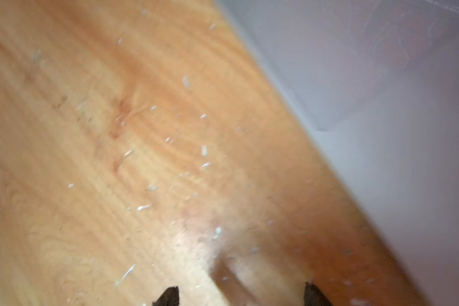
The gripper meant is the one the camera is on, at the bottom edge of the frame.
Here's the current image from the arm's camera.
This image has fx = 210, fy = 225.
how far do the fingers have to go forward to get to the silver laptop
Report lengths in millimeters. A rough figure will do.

28mm

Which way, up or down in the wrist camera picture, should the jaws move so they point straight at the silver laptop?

up

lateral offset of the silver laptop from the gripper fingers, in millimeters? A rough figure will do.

66mm right

